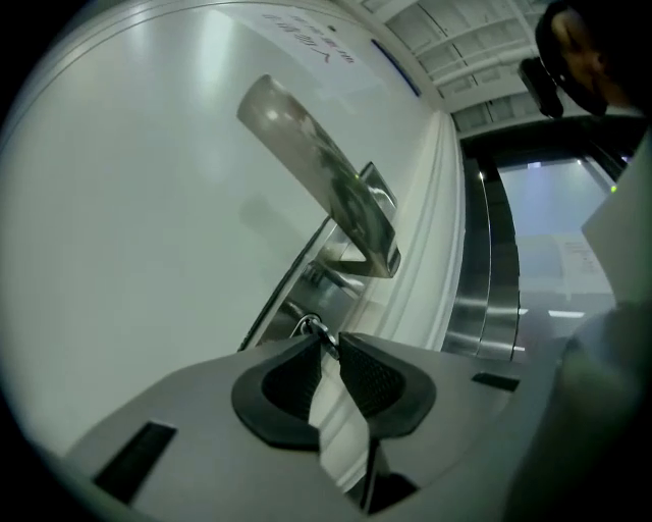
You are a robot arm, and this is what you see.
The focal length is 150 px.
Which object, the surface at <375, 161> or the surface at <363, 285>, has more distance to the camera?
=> Out of the surface at <375, 161> and the surface at <363, 285>, the one further from the camera is the surface at <375, 161>.
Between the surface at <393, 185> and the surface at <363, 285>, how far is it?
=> Measured point to point, the surface at <363, 285> and the surface at <393, 185> are 155 mm apart.
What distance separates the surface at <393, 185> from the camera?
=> From the lens, the surface at <393, 185> is about 198 mm away.
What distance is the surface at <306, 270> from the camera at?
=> The depth at the surface at <306, 270> is 113 mm.
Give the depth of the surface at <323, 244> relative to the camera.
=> By my estimate, the surface at <323, 244> is 118 mm from the camera.
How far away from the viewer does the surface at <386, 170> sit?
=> The surface at <386, 170> sits 191 mm from the camera.
